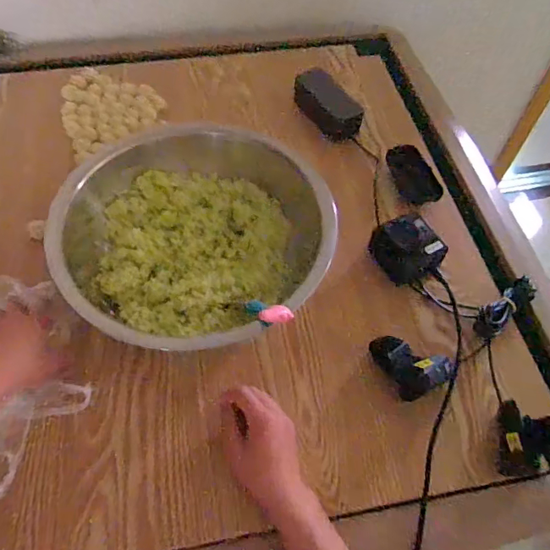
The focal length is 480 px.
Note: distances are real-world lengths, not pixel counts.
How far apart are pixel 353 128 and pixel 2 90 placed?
0.627 metres

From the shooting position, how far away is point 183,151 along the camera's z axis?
0.693 m

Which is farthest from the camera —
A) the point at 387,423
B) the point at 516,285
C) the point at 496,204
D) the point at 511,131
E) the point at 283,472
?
the point at 511,131

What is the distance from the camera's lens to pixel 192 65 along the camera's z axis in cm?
89.8

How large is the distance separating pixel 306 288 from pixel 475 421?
245 millimetres

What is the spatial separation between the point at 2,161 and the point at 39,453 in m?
0.502

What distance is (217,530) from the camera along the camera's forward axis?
47.3cm

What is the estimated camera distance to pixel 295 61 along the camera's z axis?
0.913 meters

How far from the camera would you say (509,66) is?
142.4cm

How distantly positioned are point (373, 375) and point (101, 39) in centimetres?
93.6

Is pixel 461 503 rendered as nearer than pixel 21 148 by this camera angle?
Yes

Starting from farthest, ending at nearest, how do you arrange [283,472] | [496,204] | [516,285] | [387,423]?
[496,204] → [516,285] → [387,423] → [283,472]

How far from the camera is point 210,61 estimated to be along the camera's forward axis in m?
0.908

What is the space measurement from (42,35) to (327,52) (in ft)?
1.944

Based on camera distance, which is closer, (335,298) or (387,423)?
(387,423)

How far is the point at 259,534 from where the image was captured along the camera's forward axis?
0.463 m

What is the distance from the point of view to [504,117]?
152.9 cm

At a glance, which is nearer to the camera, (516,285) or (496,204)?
(516,285)

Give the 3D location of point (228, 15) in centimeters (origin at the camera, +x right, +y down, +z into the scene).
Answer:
(-11.3, -62.3, 114.3)

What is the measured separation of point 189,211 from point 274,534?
414mm

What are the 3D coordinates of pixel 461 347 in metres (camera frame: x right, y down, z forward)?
(0.231, 0.090, 0.590)

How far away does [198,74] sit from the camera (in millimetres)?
878

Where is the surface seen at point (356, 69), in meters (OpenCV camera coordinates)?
(0.158, -0.397, 0.921)
